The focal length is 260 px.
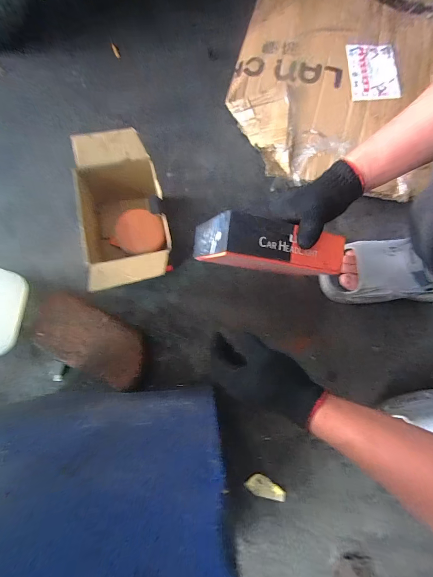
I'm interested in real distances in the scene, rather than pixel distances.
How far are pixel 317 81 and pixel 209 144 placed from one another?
0.278 m

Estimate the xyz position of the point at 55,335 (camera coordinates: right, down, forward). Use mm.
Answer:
(-301, 89, 492)

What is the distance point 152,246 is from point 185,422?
357 millimetres

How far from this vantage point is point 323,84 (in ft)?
1.949

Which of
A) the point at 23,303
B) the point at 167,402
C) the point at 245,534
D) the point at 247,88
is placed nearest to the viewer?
the point at 167,402

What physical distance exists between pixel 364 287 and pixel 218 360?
0.340m

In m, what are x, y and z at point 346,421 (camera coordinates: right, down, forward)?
(0.137, 0.140, 0.277)

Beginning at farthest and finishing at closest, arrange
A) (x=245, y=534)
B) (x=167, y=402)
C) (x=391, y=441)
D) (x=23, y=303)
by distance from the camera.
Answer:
(x=23, y=303), (x=245, y=534), (x=167, y=402), (x=391, y=441)

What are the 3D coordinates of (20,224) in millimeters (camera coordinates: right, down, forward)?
(-448, -146, 602)

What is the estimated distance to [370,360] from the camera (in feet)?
1.763

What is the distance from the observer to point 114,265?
0.433 metres

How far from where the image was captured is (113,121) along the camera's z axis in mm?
645

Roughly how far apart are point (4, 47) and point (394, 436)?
3.784 feet

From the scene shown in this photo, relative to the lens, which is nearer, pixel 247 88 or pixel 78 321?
pixel 78 321

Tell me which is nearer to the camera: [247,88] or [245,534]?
[245,534]

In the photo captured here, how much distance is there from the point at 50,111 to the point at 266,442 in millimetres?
909

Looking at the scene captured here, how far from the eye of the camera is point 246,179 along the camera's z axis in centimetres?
62.4

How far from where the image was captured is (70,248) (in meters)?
0.586

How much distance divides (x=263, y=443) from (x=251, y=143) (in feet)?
2.138

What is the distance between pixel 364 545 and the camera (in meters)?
0.477

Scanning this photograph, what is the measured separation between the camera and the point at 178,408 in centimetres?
33.5

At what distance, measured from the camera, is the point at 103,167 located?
495mm
